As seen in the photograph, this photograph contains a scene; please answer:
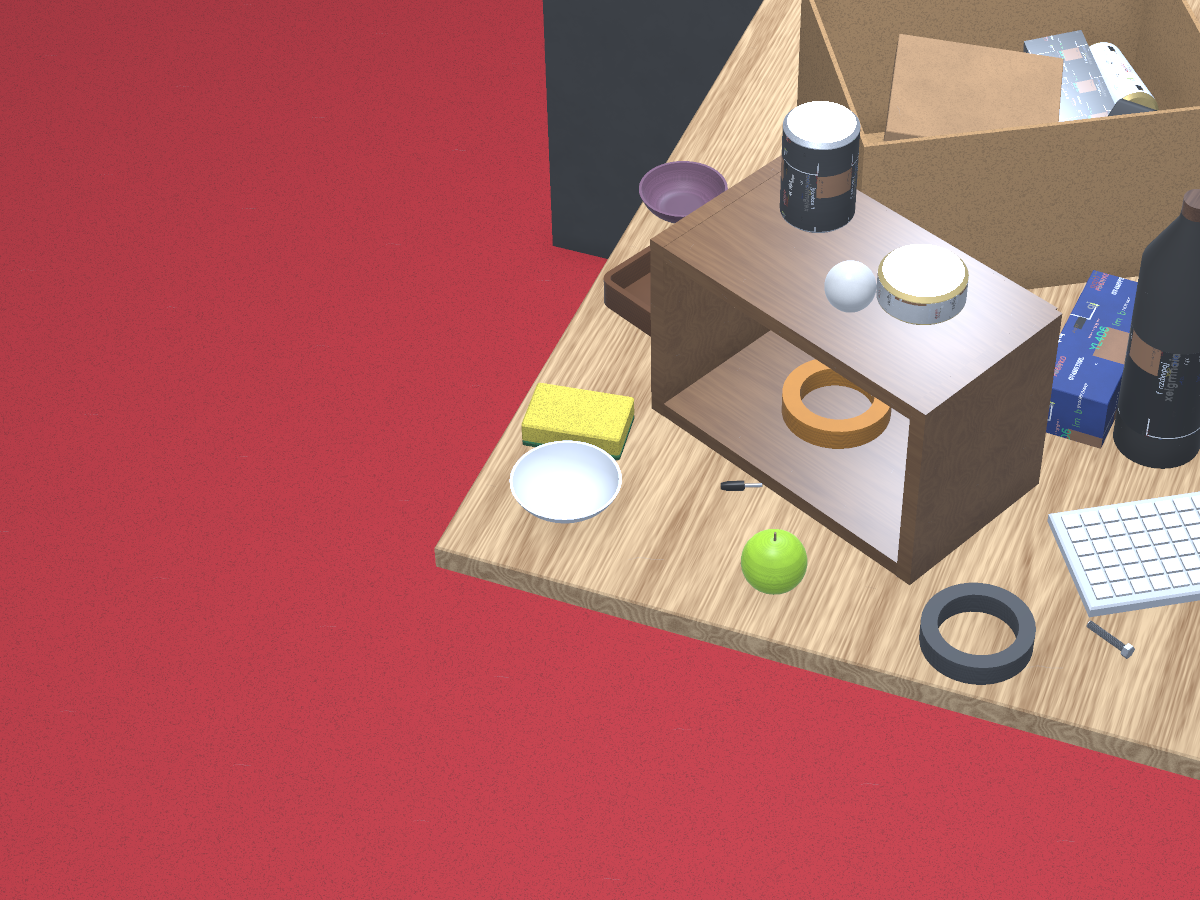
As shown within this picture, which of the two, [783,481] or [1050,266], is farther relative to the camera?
[1050,266]

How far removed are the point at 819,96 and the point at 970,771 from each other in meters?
1.07

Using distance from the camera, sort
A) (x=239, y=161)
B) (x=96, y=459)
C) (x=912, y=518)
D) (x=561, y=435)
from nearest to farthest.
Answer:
(x=912, y=518) < (x=561, y=435) < (x=96, y=459) < (x=239, y=161)

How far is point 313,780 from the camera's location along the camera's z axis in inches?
138.15

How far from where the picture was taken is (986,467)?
8.236 feet

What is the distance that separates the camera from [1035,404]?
8.259 feet

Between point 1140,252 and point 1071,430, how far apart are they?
27.5cm

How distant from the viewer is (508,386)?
4.06 m

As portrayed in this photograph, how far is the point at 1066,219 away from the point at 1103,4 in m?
0.32

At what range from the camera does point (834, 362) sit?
242.7 centimetres

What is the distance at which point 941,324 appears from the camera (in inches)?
96.51

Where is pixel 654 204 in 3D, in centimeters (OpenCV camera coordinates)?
(6.1, -27.5, 293.1)

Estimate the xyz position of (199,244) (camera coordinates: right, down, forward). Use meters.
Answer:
(-0.661, -0.339, 4.318)

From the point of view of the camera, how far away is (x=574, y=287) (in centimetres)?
422.3

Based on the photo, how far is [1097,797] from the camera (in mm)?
3464

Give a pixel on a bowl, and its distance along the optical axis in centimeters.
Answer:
(565, 481), 262.6 centimeters

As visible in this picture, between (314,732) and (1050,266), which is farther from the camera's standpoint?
(314,732)

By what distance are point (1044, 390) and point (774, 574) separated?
0.32 metres
